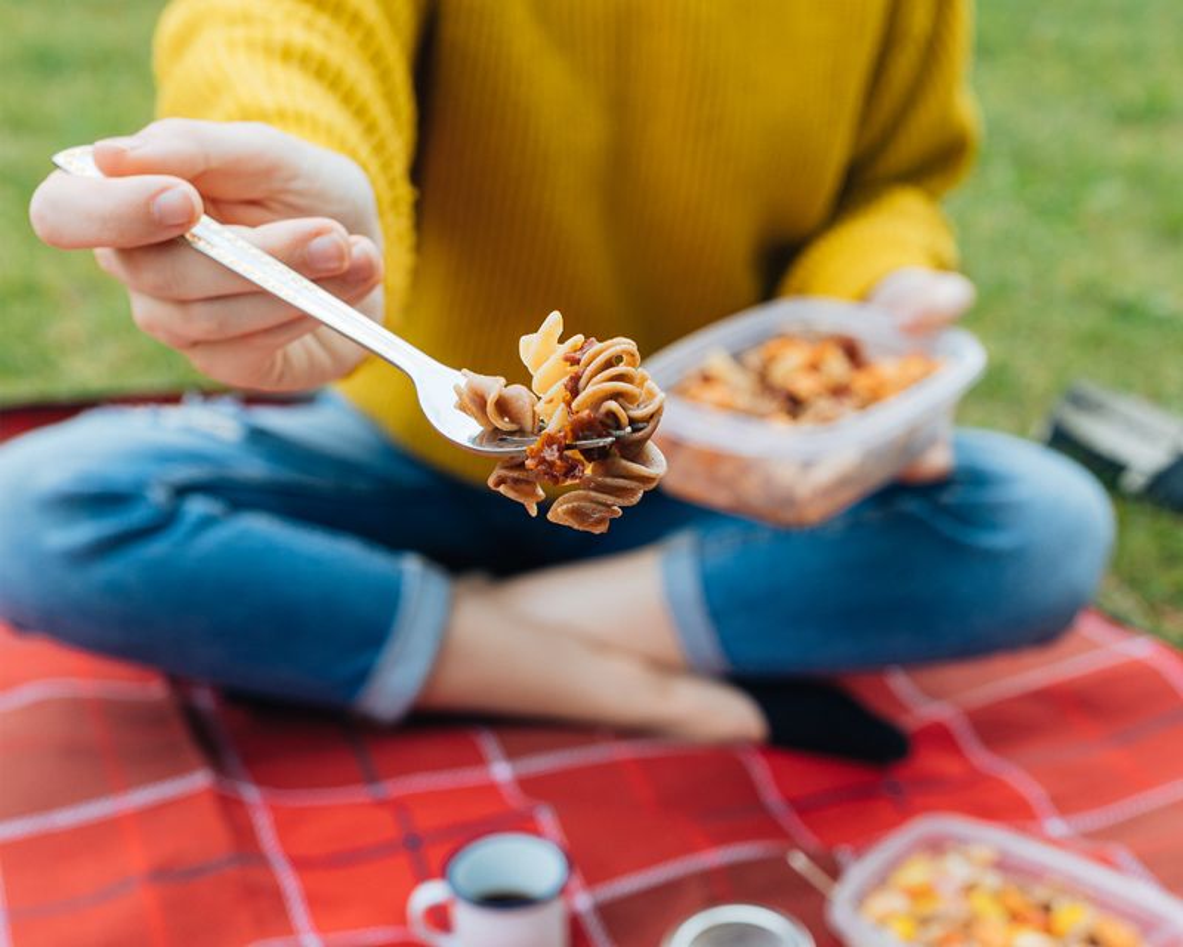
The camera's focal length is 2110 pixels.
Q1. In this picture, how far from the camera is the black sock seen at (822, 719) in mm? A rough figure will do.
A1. 1106

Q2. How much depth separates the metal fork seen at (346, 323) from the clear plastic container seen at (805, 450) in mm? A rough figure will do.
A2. 277

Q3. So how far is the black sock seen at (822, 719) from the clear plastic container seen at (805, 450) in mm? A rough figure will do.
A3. 183

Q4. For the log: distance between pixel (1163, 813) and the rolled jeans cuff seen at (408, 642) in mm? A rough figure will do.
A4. 395

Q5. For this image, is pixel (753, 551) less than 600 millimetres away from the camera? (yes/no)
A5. No.

